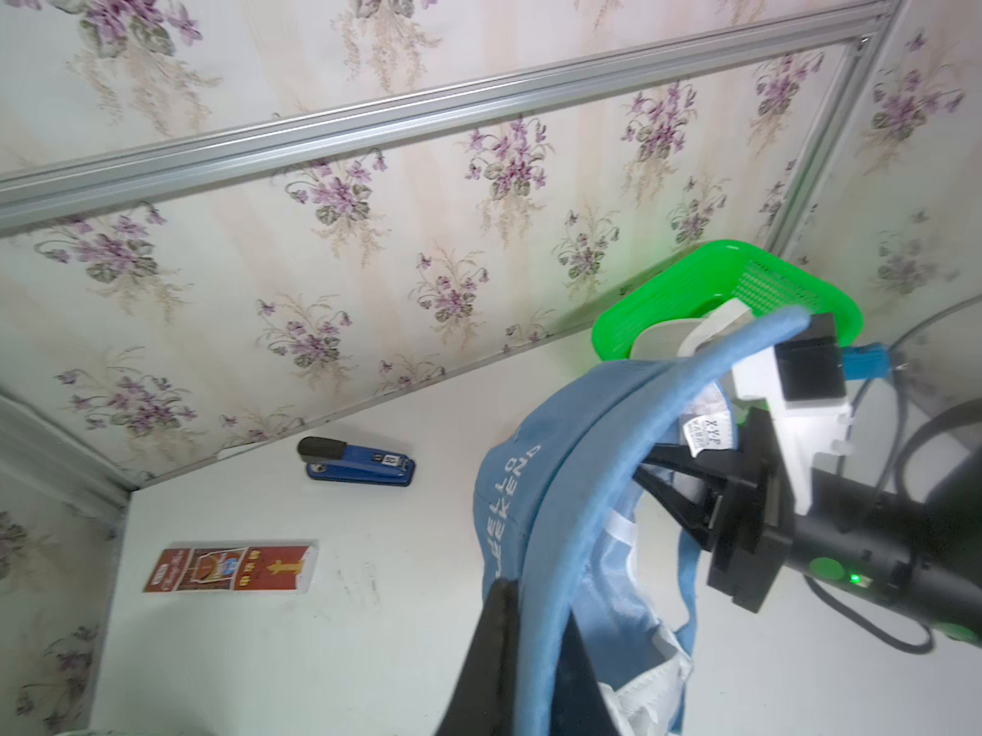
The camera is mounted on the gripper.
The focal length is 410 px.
Prompt: Suppose the arm on whichever side of the frame is closer handles the blue stapler. Is that the left-side arm?
Response: yes

Prompt: To set a cup down as far from the blue stapler as possible, which side of the image should it go on, right or left?
Response: right

